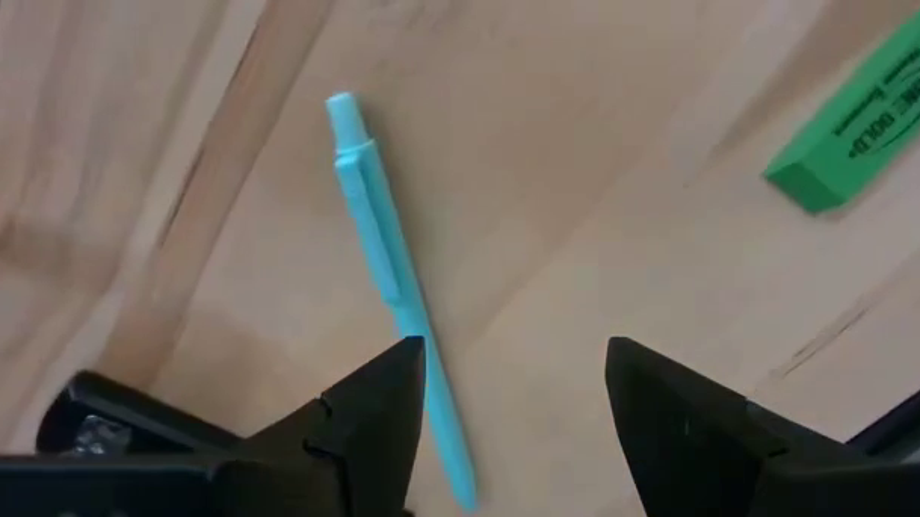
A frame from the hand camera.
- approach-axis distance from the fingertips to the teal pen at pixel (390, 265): 2.2 cm.
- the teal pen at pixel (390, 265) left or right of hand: Left.
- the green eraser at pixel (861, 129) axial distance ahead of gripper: 2.8 cm.
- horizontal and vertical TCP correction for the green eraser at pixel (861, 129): 8.4 cm right, then 4.9 cm up.
